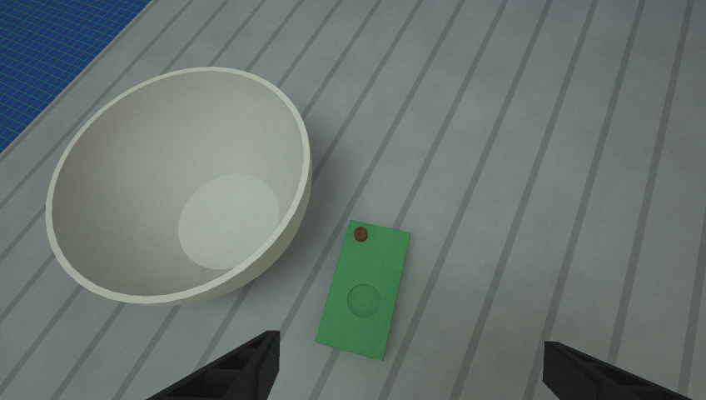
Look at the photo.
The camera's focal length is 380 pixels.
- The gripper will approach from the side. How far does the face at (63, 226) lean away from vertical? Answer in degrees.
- 4°.
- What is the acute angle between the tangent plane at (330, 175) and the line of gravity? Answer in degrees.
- 90°.
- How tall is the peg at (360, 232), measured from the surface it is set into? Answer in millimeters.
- 6 millimetres.
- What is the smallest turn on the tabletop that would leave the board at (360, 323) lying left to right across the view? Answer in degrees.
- 75°.
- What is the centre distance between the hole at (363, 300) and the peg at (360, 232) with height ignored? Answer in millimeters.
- 51 millimetres.
